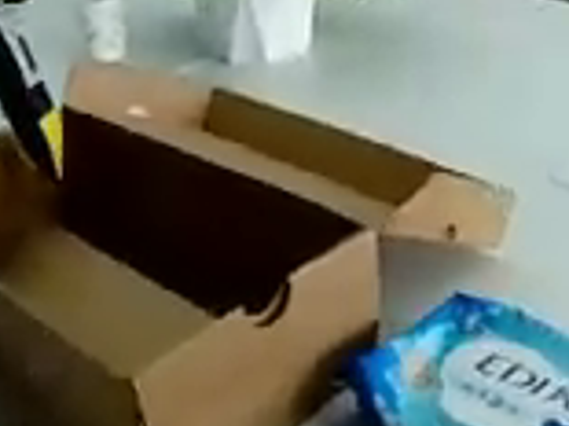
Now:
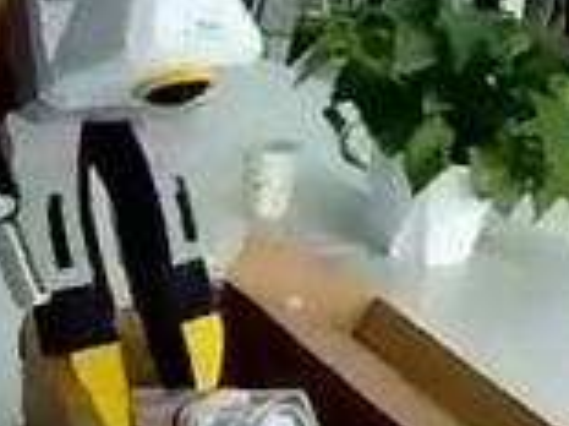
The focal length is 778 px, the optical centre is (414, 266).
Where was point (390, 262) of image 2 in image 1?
[233, 66]
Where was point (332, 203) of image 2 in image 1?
[167, 33]
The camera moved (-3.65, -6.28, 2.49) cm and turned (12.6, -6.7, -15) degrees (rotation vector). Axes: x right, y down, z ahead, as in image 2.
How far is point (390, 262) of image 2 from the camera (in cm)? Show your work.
Same point in image 1: (233, 66)
Lens distortion: too large to triangulate
Estimated depth ≈ 88.4 cm
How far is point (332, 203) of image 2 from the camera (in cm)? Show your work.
Same point in image 1: (167, 33)
Lens distortion: too large to triangulate
Estimated depth ≈ 103.2 cm
